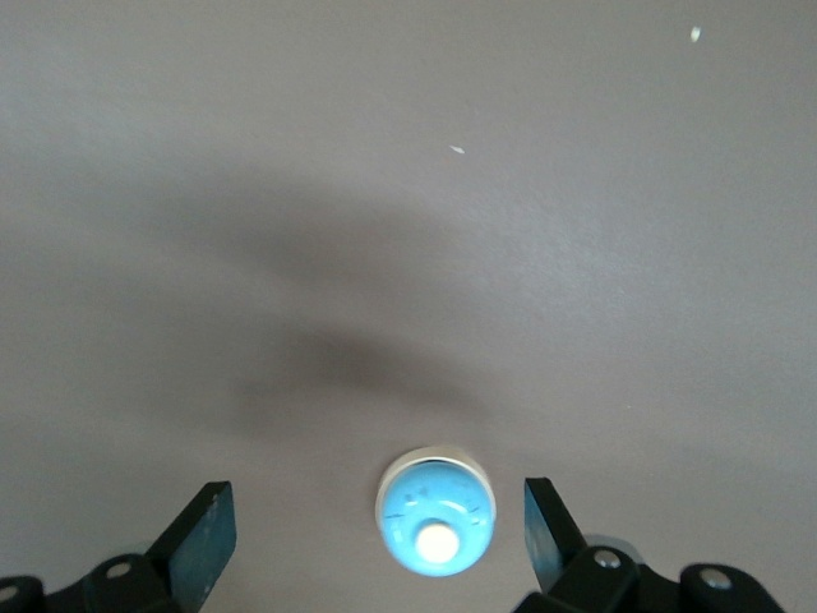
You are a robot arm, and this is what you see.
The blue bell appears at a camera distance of 9.3 in.
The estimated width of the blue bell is 2.4 in.
